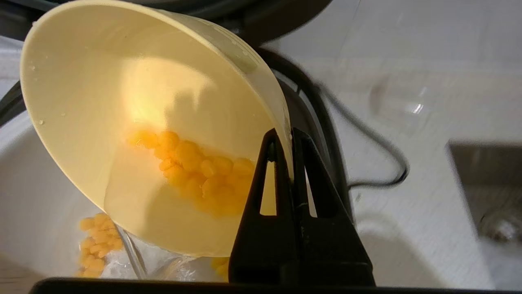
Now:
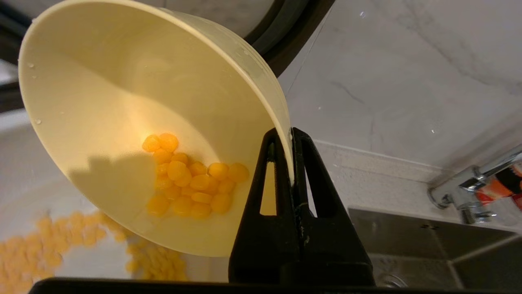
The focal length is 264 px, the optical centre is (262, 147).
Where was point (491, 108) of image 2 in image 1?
out of view
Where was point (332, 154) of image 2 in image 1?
[420, 79]
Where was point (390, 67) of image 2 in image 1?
out of view
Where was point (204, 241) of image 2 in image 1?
hidden
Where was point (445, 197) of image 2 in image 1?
out of view
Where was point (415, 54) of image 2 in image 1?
out of view
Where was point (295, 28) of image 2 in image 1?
out of view
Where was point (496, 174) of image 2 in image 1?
out of view
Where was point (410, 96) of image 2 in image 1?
out of view
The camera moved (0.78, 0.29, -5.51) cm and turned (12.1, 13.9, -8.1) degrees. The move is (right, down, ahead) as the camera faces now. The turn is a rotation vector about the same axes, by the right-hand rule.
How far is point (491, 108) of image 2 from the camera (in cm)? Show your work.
Same point in image 1: out of view, so can't triangulate
Depth ≈ 48.5 cm
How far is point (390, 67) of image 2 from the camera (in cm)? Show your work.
Same point in image 1: out of view, so can't triangulate
Depth ≈ 41.0 cm
